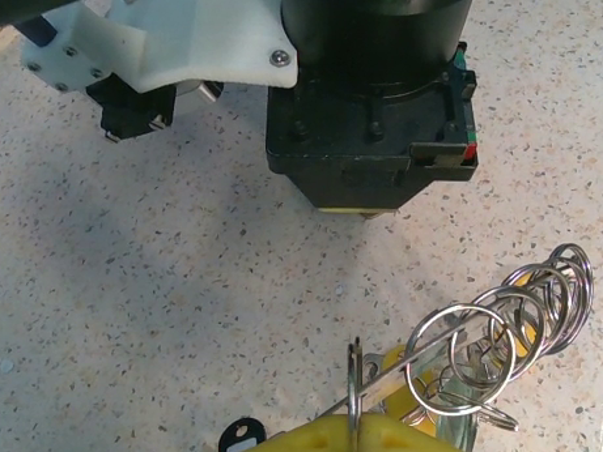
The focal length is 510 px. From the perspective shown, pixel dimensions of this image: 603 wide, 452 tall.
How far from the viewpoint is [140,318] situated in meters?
0.264

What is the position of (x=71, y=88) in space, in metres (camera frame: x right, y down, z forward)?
(-0.070, -0.042, 0.164)

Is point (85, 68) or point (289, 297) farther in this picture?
point (289, 297)

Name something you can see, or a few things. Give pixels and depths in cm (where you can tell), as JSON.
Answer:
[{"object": "keyring", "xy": [353, 376]}, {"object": "dark tag", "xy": [240, 436], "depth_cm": 22.2}]

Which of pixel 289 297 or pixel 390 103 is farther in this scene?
pixel 289 297

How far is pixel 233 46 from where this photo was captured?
0.512 ft

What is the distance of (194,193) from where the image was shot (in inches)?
11.53

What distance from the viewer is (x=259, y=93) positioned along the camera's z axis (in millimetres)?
317

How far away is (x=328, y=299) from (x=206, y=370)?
0.222ft

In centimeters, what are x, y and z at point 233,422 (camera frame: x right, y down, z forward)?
(-3.1, 9.0, 23.0)

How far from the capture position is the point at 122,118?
177 millimetres

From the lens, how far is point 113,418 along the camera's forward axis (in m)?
0.243

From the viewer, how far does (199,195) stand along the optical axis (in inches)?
11.49

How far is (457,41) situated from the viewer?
0.498 feet

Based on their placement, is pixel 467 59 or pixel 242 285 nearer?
pixel 242 285

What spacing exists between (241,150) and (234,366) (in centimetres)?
12.4

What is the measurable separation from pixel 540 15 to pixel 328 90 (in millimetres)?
215

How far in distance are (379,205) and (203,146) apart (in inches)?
5.34
